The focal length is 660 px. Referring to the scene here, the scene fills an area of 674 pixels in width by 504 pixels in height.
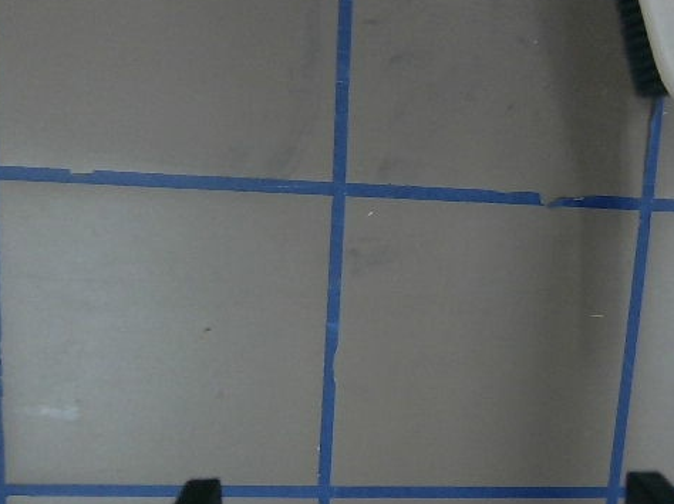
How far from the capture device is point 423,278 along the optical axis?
0.498 metres

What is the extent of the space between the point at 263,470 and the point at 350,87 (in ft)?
0.985

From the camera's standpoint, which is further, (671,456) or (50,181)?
(671,456)

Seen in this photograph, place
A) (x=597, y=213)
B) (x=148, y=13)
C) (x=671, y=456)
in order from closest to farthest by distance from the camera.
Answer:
(x=148, y=13) < (x=597, y=213) < (x=671, y=456)

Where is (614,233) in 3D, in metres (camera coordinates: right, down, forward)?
(0.215, -0.014, 0.498)

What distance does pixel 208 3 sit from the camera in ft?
1.507

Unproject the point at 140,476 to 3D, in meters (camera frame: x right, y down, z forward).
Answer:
(-0.150, 0.172, 0.514)

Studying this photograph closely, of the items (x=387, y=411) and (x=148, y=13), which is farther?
(x=387, y=411)

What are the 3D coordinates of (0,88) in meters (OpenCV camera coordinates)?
(-0.230, -0.112, 0.463)

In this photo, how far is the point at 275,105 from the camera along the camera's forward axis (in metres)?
0.473

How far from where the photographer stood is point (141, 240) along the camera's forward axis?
0.485 metres

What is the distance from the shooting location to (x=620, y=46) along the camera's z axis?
475 millimetres

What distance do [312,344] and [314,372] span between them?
0.89 inches

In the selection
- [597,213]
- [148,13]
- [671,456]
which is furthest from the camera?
[671,456]

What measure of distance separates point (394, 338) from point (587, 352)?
6.15 inches

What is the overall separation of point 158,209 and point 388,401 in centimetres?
22.6

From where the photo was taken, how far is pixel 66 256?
1.589 ft

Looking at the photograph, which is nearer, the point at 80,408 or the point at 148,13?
the point at 148,13

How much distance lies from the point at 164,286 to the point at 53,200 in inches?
3.82

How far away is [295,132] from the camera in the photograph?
0.476 metres

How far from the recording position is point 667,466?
53.2cm

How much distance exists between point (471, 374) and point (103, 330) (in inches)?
11.03

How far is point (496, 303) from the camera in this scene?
19.81 inches
